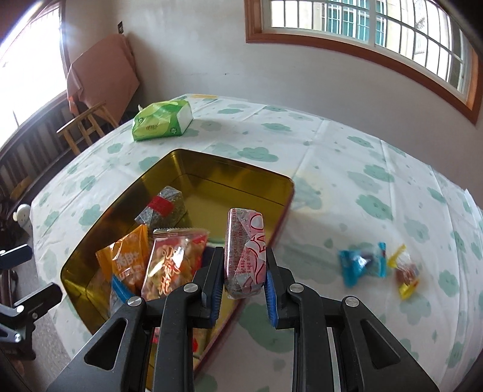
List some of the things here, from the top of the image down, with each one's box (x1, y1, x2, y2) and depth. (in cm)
1. green tissue pack: [132, 100, 193, 141], 34.5 cm
2. gold metal box: [61, 149, 294, 334], 26.0 cm
3. orange snack packet: [96, 225, 149, 294], 13.9 cm
4. red clear snack packet: [141, 228, 209, 301], 13.9 cm
5. blue wrapped candy: [339, 242, 387, 287], 15.0 cm

